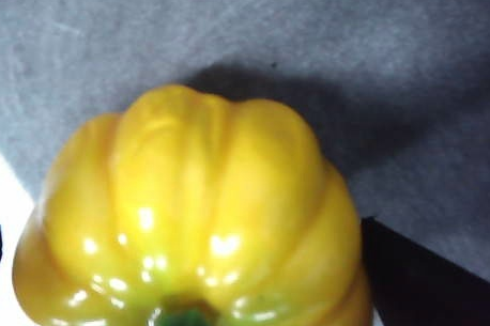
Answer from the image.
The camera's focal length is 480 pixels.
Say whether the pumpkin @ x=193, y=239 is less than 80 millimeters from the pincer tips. Yes
